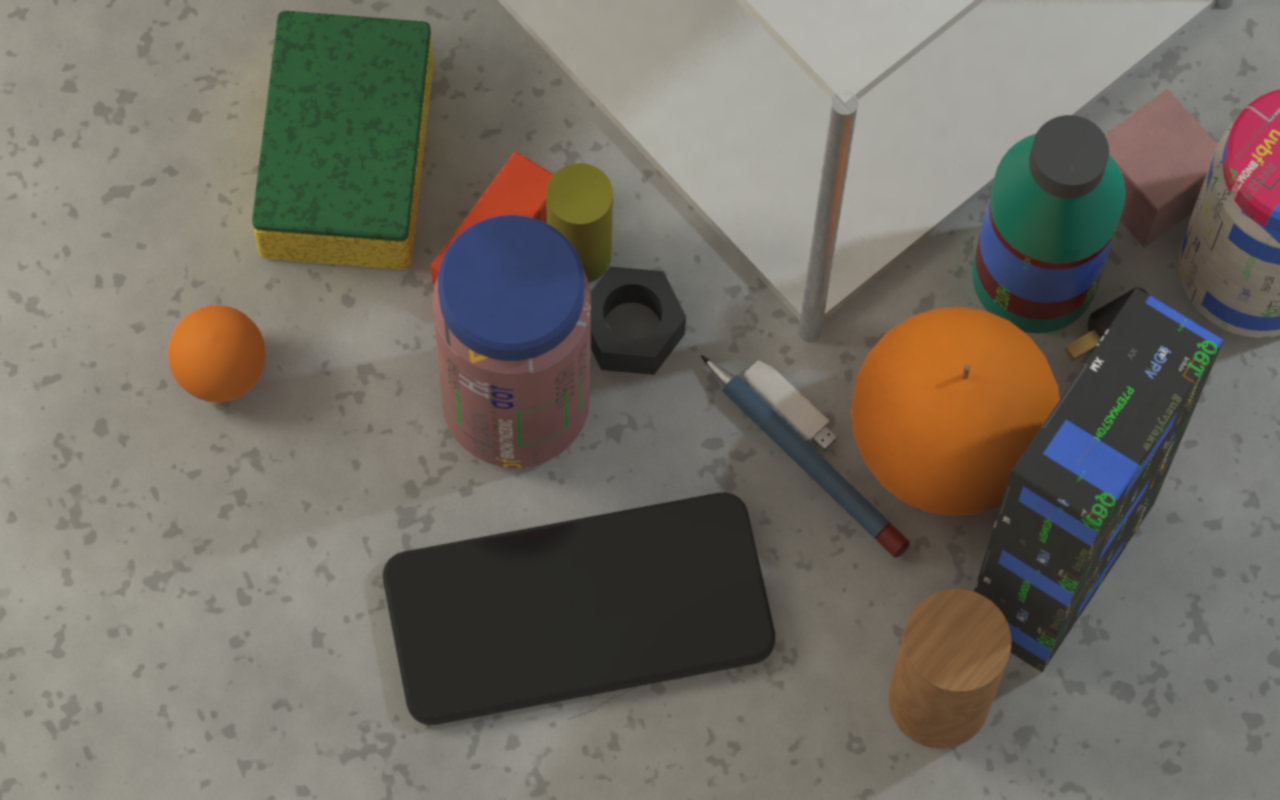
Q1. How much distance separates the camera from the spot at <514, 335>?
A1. 4.8 feet.

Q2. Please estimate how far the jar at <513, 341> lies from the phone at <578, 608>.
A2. 0.5 feet.

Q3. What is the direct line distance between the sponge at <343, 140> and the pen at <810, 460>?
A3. 0.8 feet.

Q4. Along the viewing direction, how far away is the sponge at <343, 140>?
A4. 5.2 feet.

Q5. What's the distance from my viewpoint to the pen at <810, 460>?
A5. 5.1 feet.

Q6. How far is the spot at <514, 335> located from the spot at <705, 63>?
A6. 0.7 feet.

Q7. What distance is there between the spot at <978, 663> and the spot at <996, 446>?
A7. 0.3 feet.

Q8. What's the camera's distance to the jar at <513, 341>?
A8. 4.8 feet.

